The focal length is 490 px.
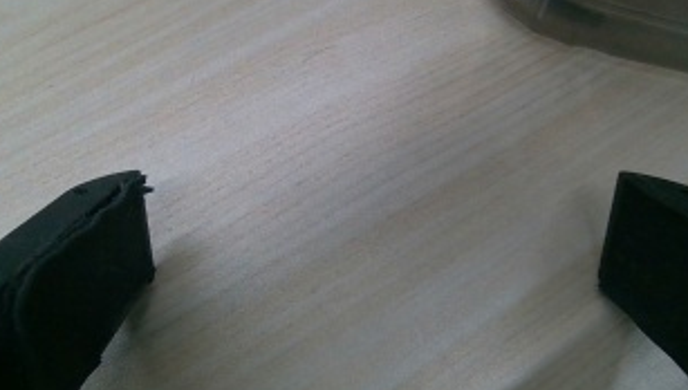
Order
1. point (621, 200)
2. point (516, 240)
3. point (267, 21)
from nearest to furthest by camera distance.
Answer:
point (621, 200), point (516, 240), point (267, 21)

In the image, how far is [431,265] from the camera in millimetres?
102

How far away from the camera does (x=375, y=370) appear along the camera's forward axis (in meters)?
0.094

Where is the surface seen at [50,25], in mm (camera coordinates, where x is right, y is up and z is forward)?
(-78, 45, 124)

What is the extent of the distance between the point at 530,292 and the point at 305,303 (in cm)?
4.6

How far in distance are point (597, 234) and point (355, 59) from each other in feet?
0.227

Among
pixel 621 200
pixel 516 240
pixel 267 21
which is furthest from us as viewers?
pixel 267 21

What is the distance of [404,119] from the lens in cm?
11.6

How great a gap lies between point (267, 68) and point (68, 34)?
0.177ft

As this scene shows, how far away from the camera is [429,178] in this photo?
0.361 feet

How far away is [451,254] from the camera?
103mm

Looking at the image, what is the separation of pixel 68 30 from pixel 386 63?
0.276 feet

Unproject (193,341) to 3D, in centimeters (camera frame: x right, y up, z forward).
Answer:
(-2.9, -2.8, 9.5)

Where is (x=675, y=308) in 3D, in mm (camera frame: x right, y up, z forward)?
(51, -17, 76)

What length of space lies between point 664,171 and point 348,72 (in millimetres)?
77

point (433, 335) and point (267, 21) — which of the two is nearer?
point (433, 335)

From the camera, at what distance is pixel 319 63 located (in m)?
0.122

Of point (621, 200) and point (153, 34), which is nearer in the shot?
point (621, 200)

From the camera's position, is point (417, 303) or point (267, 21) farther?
point (267, 21)

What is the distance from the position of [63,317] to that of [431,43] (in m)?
0.102

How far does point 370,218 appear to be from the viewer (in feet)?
0.347

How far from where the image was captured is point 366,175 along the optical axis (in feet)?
0.360

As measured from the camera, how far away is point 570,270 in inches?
4.04
